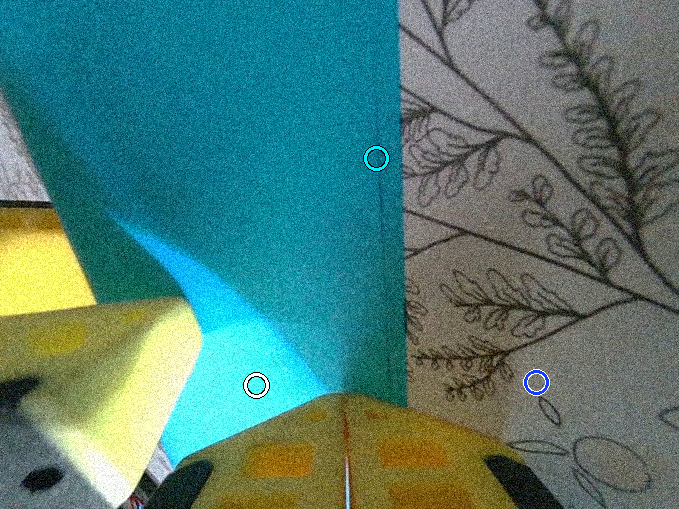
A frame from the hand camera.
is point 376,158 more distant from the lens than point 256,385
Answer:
no
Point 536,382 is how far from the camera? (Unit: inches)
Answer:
2.3
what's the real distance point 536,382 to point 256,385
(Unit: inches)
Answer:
2.6
